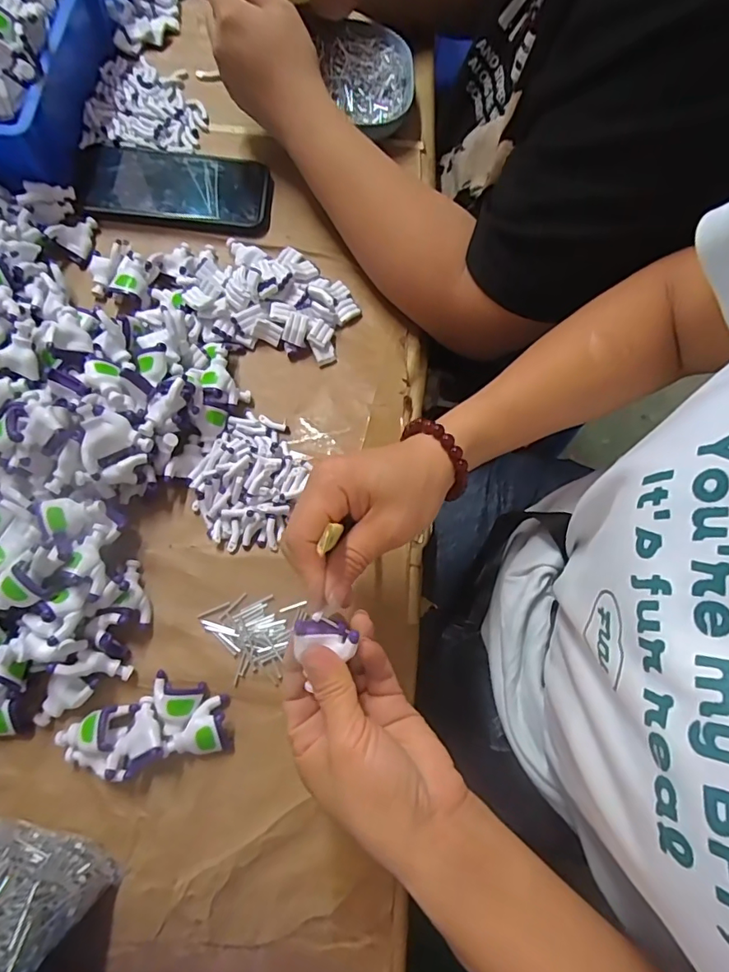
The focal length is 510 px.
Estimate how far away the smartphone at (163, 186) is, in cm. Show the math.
Edges: (76, 177), (272, 200)
True size across the view ≈ 17.9 cm
Size in pixels = √((272 − 76)² + (200 − 177)²) = 197 px
Depth = focal length × true size / size in pixels = 510 × 17.9 / 197 = 46.3 cm
